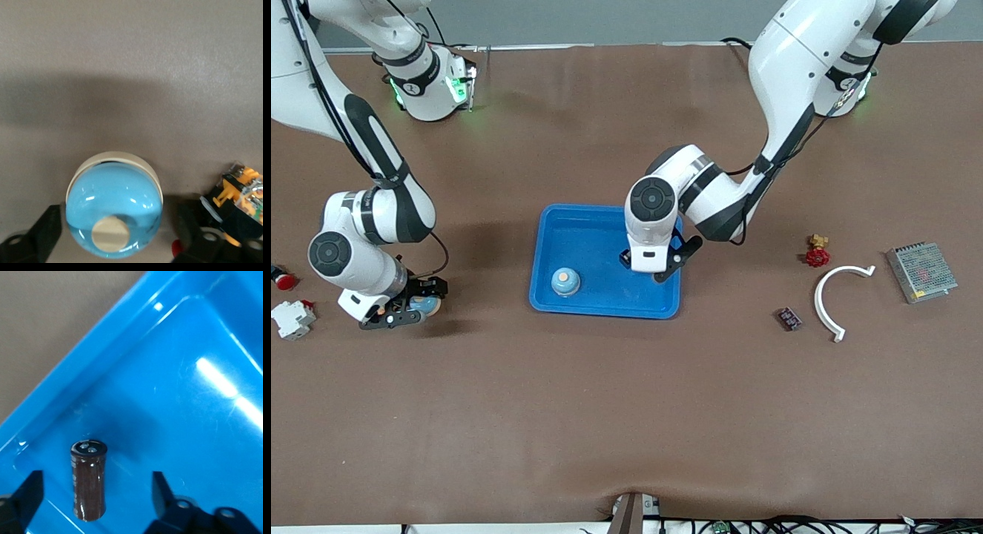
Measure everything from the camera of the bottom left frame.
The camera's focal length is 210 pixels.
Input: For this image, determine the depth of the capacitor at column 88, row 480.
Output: 16.2 centimeters
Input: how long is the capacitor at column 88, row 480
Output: 6.6 centimeters
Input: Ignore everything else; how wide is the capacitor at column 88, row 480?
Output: 2.4 centimeters
